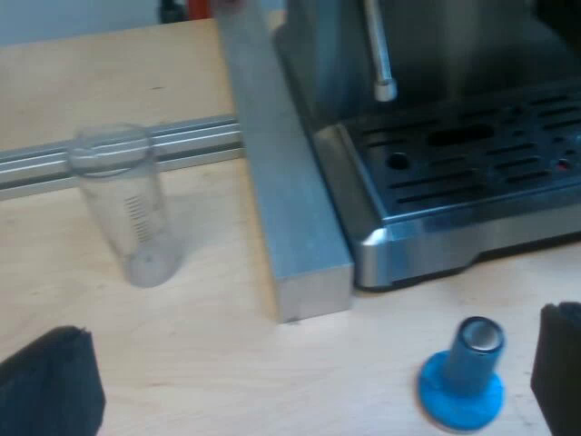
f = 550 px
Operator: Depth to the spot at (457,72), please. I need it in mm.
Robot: 430
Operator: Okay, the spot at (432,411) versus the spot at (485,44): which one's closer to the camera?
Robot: spot at (432,411)
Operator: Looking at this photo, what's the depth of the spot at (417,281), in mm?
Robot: 395
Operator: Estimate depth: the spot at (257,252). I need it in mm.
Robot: 419
